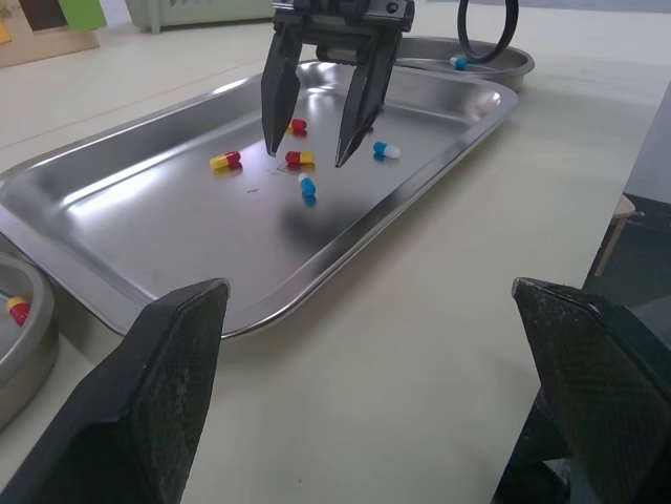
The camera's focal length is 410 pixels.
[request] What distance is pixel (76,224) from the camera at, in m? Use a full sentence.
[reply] Pixel (76,224) sits 0.230 m from the camera.
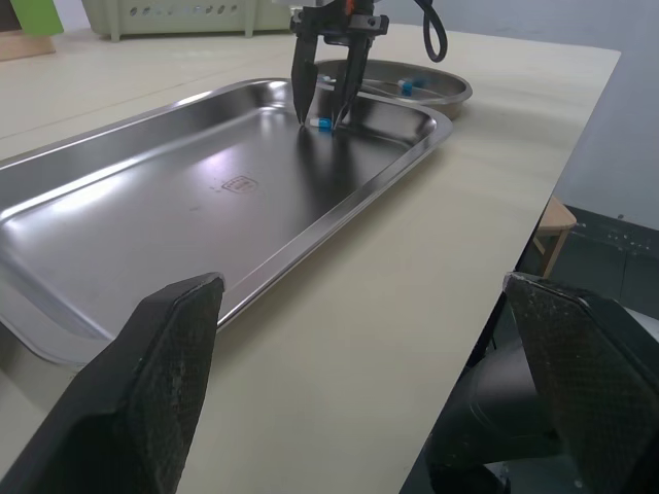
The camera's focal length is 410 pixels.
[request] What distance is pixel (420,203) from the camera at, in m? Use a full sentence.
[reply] Pixel (420,203) sits 0.255 m from the camera.
